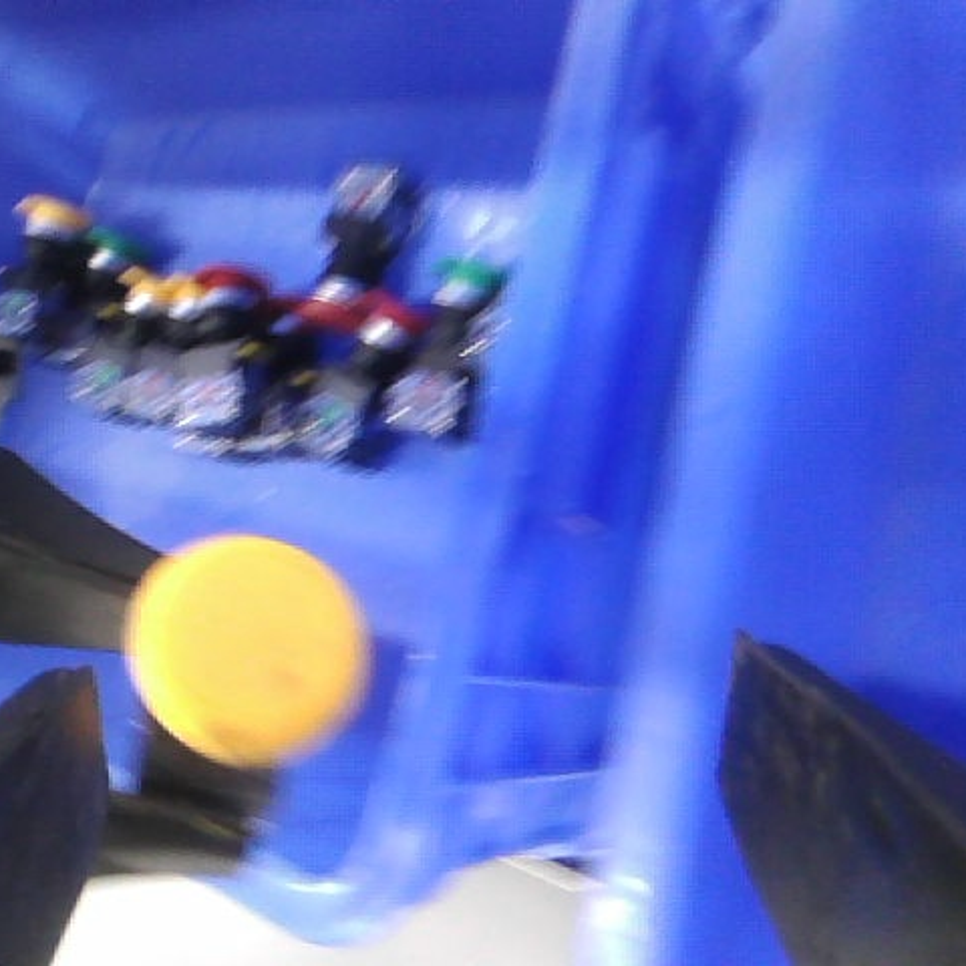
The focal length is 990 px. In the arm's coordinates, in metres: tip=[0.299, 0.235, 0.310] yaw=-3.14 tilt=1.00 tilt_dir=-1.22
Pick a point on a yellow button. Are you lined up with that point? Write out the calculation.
Yellow button: pixel (244, 628)
Spot straight below the gripper: (670, 867)
Offset right in the image ≈ -0.045 m
Offset up in the image ≈ 0.029 m
Image right, in the arm's axes = (cos(yaw), sin(yaw)) = (cos(-3.14), sin(-3.14)) = (-1.000, -0.002)
Image up, in the arm's axes = (-sin(yaw), cos(yaw)) = (0.002, -1.000)
Move = offset right × image right + offset up × image up = -0.045 × (-1.000, -0.002) + 0.029 × (0.002, -1.000) = (0.045, -0.029) m
Target = tip + move = (0.299, 0.235) + (0.045, -0.029) = (0.344, 0.206) m
Distance to move = √(0.045² + (-0.029)²) = 0.054 m
Lined up (within 0.02 m)? 0.054 ≥ 0.02, so no
